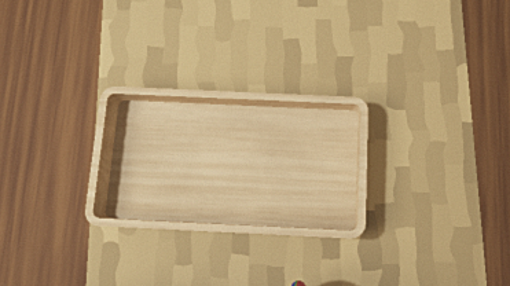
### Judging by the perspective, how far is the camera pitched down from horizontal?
80°

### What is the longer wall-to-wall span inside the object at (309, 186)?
18.0 centimetres

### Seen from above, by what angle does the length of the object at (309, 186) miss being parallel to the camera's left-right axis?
4°

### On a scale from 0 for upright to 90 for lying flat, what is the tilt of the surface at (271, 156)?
90°

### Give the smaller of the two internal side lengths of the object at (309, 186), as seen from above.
8.7 centimetres

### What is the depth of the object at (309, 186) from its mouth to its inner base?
2.3 centimetres

